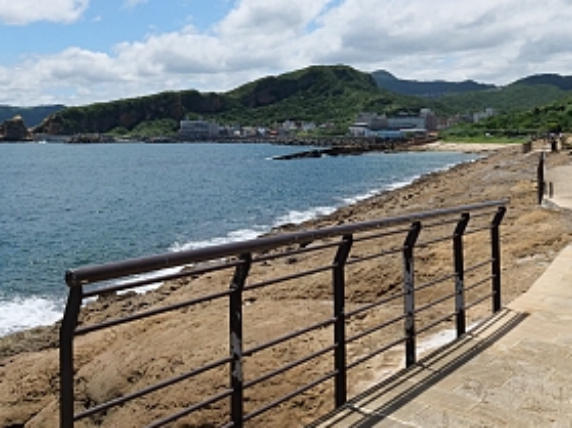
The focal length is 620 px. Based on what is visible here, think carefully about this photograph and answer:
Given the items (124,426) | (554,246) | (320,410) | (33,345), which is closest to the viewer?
(320,410)

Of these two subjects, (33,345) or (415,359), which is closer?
(415,359)

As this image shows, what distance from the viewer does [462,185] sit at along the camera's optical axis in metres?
35.8

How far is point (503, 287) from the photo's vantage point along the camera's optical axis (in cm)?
915

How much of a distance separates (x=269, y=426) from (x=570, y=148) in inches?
2004

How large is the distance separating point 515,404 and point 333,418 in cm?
142

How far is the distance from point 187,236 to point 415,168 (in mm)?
45632

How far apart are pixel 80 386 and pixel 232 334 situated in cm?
491

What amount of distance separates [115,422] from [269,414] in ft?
6.42

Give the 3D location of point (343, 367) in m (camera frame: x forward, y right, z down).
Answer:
(4.78, 0.41, 1.14)

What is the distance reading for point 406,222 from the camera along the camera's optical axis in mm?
5190

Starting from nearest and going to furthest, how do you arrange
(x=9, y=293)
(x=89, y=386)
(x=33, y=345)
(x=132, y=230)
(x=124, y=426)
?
(x=124, y=426), (x=89, y=386), (x=33, y=345), (x=9, y=293), (x=132, y=230)

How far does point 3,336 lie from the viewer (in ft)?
49.6

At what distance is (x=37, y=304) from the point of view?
18495mm

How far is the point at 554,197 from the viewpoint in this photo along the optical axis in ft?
64.7

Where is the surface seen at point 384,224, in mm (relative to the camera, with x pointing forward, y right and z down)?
(5006, 761, 65)

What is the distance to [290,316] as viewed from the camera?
27.7 feet

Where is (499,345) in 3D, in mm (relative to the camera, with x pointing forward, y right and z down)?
(6306, 2043, 1252)

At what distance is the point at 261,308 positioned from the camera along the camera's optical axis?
9026mm

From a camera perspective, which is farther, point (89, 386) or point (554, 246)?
point (554, 246)

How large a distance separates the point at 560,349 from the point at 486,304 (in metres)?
2.02

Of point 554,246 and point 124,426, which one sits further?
point 554,246

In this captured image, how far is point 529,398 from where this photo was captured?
200 inches
